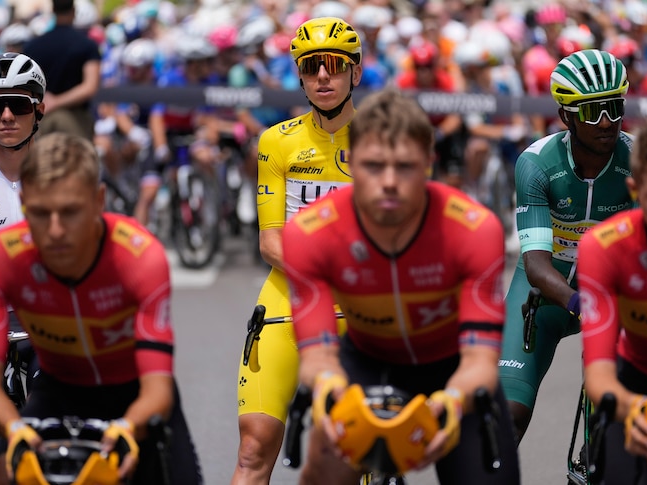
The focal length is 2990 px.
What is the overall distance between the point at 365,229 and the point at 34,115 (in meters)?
4.17

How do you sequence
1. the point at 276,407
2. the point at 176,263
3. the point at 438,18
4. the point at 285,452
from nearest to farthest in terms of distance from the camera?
1. the point at 285,452
2. the point at 276,407
3. the point at 176,263
4. the point at 438,18

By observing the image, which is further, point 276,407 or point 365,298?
point 276,407

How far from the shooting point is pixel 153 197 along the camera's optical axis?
32.1 metres

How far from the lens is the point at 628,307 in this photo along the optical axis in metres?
10.7

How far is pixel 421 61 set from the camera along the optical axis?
3405 cm

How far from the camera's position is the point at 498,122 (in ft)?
117

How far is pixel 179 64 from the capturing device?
34.5 m

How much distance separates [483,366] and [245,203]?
25433 millimetres

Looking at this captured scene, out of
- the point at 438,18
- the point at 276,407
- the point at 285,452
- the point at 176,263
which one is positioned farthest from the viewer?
the point at 438,18

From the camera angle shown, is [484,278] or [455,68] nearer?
[484,278]

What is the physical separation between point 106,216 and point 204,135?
873 inches

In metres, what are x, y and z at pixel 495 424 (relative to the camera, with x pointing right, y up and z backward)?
(0.59, -0.62, -10.21)

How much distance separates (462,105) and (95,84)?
1012 centimetres

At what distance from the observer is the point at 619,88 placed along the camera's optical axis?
1381 centimetres

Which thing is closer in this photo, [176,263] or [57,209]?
[57,209]

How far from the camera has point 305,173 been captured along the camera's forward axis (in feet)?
47.7

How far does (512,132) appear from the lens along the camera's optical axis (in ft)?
117

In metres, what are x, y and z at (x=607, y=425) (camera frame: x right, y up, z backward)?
(0.96, -0.62, -10.13)

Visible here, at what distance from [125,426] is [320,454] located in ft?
2.71

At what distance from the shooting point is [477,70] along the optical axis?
35.9 metres

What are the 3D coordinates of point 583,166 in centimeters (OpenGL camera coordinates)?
(124, 36, -1419)

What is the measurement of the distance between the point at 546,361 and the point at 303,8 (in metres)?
30.2
